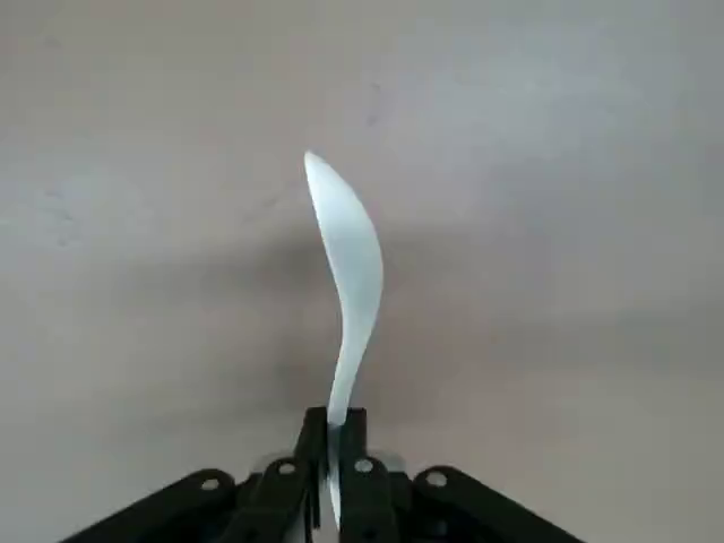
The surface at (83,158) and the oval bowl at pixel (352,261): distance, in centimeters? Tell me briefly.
Approximately 19.5 cm.

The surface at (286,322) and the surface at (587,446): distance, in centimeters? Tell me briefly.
Approximately 17.9 cm.

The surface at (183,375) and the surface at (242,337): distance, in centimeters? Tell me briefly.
Approximately 4.6 cm.

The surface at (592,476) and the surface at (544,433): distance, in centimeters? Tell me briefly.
Approximately 3.6 cm.

